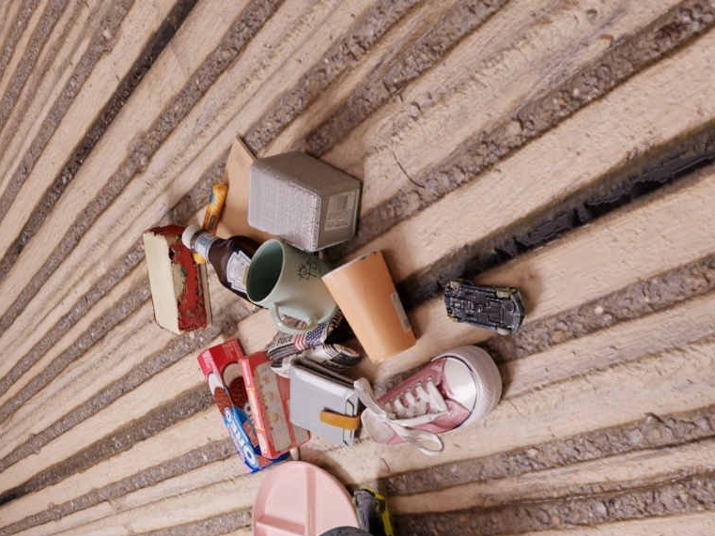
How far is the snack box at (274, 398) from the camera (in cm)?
125.1
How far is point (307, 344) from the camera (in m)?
1.13
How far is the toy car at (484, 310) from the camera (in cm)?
91.7
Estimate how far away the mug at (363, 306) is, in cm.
103.1
